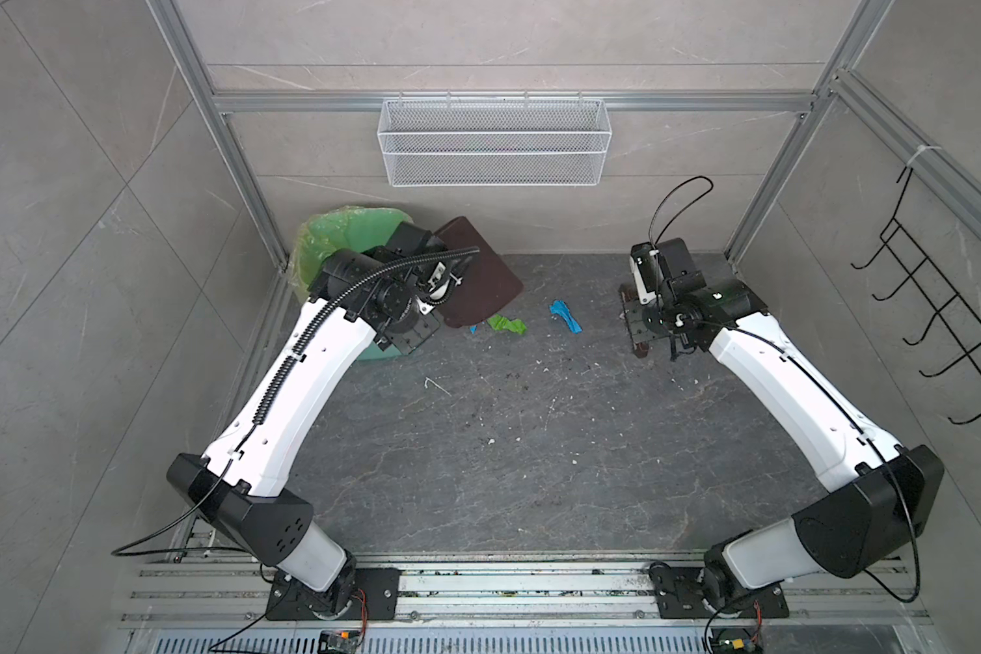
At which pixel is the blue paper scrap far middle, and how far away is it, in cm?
(559, 307), 110.7 cm
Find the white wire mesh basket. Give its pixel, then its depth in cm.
(421, 143), 91.3 cm
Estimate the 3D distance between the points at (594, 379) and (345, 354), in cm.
66.7
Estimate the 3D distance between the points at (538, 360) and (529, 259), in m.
0.309
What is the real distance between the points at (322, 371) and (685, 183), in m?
0.480
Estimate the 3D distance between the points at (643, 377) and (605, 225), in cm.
40.3
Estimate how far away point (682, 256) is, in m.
0.610
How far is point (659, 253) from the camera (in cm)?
61.0
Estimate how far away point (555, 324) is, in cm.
110.2
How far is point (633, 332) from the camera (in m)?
0.728
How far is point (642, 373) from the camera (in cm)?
101.7
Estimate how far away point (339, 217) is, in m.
0.944
